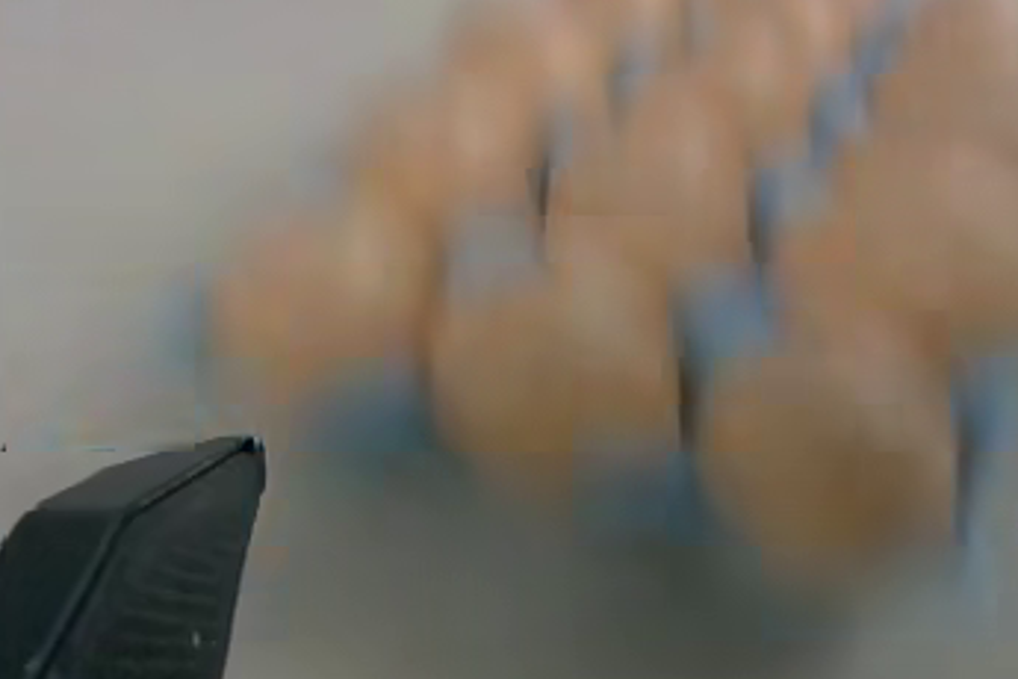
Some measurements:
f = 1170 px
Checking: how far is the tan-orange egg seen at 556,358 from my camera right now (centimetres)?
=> About 18.0 cm.
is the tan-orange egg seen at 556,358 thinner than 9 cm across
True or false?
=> True.
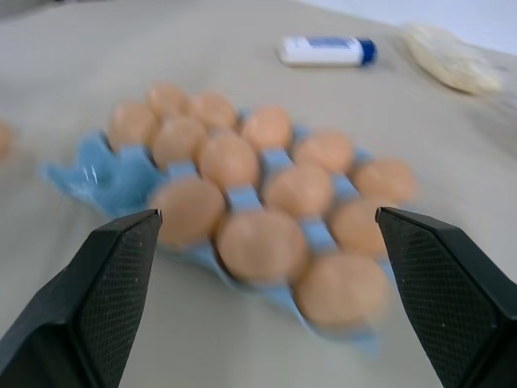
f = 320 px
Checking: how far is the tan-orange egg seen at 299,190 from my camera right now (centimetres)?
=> About 20.9 cm.
